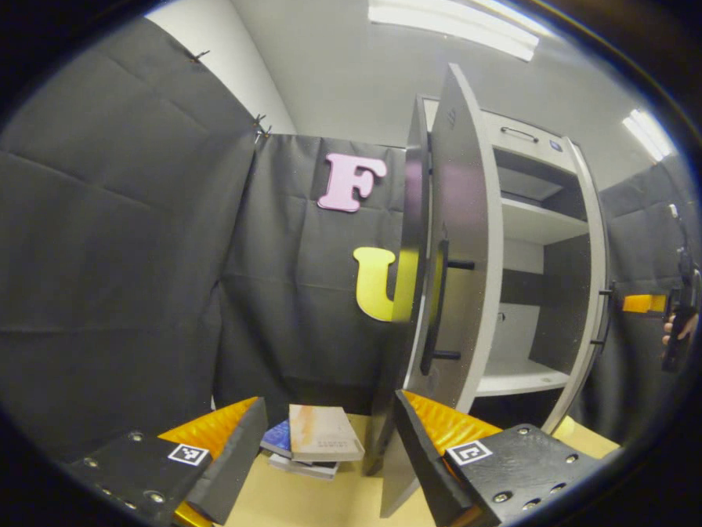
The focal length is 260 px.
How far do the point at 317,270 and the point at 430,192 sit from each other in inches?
23.46

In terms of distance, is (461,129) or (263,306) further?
(263,306)

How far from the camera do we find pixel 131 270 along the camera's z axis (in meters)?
0.465

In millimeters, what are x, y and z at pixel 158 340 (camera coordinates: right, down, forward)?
(-550, 252, 534)

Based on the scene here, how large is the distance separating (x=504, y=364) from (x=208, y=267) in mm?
1068

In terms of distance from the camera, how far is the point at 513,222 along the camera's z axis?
0.580m

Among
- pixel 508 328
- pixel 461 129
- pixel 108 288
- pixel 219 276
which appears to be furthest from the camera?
pixel 219 276

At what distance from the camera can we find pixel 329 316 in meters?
0.925

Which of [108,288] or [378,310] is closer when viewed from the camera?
[108,288]

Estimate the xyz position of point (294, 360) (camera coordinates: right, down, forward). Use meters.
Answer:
(-0.209, 0.418, 0.868)

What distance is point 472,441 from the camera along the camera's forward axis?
7.0 cm

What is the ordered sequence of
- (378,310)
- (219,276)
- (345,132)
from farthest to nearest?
(345,132), (378,310), (219,276)

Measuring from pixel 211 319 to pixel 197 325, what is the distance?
69 mm

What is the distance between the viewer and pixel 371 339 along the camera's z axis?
924 millimetres

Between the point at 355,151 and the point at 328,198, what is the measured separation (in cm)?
33.5

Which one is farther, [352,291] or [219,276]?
[352,291]

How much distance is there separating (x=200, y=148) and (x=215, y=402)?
112.3 centimetres

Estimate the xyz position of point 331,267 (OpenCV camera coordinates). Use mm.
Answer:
(-77, 19, 975)

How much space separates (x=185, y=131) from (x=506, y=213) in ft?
3.300

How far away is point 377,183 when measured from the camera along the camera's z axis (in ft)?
3.564

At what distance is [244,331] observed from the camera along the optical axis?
83.7 cm

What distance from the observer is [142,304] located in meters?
0.498

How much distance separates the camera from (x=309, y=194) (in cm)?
103.7
